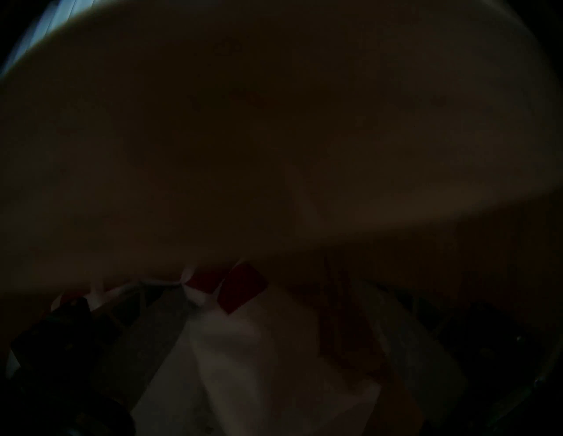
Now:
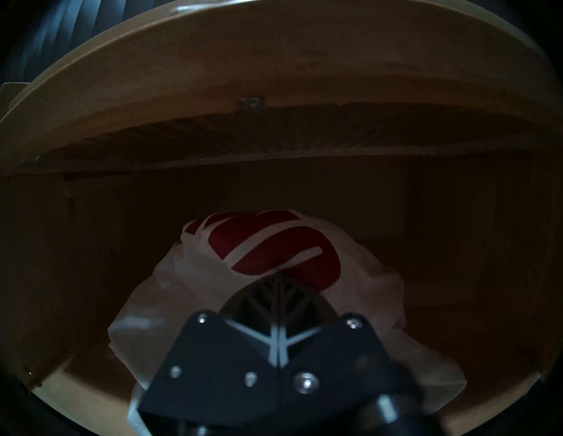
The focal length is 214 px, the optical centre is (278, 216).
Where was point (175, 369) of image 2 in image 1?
on the gripper
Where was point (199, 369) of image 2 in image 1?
on the gripper
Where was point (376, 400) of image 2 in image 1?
on the gripper
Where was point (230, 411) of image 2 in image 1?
on the gripper
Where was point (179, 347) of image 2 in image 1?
on the gripper
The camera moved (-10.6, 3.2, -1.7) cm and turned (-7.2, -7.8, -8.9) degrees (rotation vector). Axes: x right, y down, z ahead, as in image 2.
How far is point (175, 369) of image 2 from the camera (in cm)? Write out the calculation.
In image 1: it moves with the camera, so can't triangulate
Depth by eye ≈ 5.5 cm
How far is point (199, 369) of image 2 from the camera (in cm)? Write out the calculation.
In image 1: it moves with the camera, so can't triangulate
Depth by eye ≈ 5.6 cm
